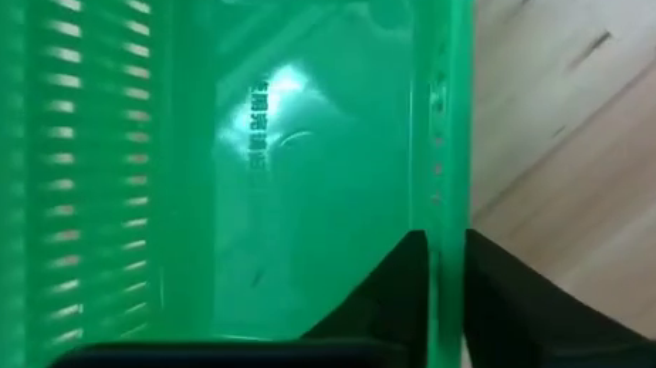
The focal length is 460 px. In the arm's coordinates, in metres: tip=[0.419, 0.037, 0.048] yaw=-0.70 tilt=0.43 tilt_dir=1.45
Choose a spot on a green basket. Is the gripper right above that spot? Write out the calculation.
Green basket: pixel (217, 53)
Spot straight below the gripper: (463, 228)
Gap right in the image ~ -0.090 m
Gap up in the image ~ 0.064 m
Image right, in the arm's axes = (cos(yaw), sin(yaw)) = (cos(-0.70), sin(-0.70)) = (0.765, -0.644)
Image up, in the arm's axes = (-sin(yaw), cos(yaw)) = (0.644, 0.765)
Move = gap right * image right + gap up * image up = -0.090 * (0.765, -0.644) + 0.064 * (0.644, 0.765) = (-0.028, 0.107) m
New position = tip + move = (0.419, 0.037) + (-0.028, 0.107) = (0.391, 0.144) m
Distance to move = sqrt((-0.028)**2 + 0.107**2) = 0.111 m
Lined up (within 0.02 m)? 0.111 >= 0.02, so no
